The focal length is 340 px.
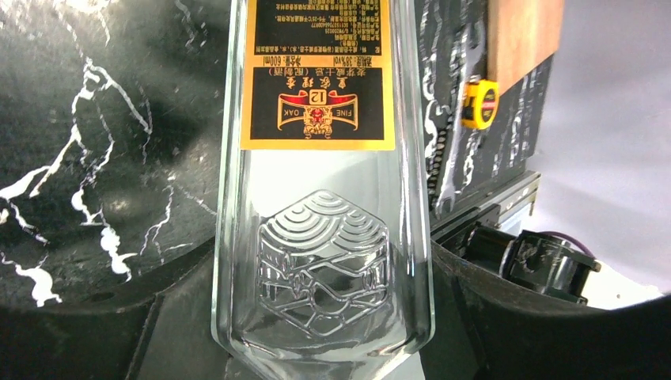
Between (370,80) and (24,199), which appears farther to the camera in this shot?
(24,199)

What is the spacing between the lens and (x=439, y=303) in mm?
102

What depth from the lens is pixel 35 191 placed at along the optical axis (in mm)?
153

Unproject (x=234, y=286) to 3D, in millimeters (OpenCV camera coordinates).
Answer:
(-27, 27, 97)

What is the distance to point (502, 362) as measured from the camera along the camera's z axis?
2.57 inches

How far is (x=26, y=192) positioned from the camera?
0.15m

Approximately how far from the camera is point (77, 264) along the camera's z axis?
172 millimetres

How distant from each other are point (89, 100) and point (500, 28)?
0.42 m

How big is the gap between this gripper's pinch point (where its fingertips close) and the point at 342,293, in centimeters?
5.5

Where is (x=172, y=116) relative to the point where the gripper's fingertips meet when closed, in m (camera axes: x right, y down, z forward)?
(-0.083, -0.059, 0.036)

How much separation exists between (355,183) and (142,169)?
13.6 cm

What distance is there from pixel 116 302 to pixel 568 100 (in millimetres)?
734

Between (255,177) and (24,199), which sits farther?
(24,199)

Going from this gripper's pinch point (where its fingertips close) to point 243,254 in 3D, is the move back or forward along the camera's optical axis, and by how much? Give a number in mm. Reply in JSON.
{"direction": "back", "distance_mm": 52}

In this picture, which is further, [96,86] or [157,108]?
[157,108]

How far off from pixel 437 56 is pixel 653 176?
0.49 m

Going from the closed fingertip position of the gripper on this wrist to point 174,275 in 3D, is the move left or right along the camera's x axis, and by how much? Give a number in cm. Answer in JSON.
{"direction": "left", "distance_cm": 3.8}

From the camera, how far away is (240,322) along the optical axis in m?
0.10

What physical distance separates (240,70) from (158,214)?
12.8cm

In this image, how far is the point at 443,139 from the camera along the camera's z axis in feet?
1.27

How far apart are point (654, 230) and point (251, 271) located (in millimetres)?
771

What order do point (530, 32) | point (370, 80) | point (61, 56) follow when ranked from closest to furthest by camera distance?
point (370, 80)
point (61, 56)
point (530, 32)

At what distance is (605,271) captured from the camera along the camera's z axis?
1.307ft

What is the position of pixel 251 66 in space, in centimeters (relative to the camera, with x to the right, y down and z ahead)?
(-2.3, -3.7, 10.0)

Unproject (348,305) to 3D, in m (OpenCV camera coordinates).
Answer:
(0.005, 0.032, 0.096)

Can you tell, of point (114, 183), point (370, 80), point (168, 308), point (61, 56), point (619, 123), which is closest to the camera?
point (168, 308)

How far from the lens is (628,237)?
0.62 metres
